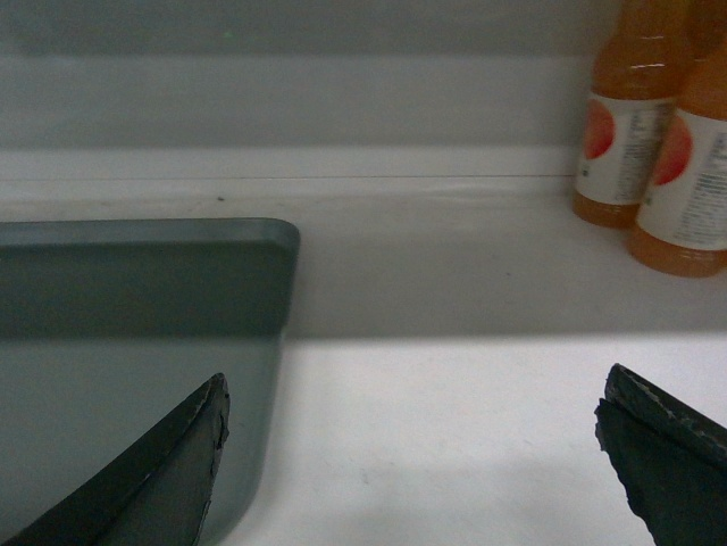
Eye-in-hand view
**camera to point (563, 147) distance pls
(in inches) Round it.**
It's 17 in away.

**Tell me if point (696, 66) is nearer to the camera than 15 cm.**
No

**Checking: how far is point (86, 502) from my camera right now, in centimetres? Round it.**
About 7 cm.

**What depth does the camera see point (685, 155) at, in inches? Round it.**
Roughly 12 in.

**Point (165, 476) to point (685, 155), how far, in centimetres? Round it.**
That's roughly 34 cm.

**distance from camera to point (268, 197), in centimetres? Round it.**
The depth is 44 cm.

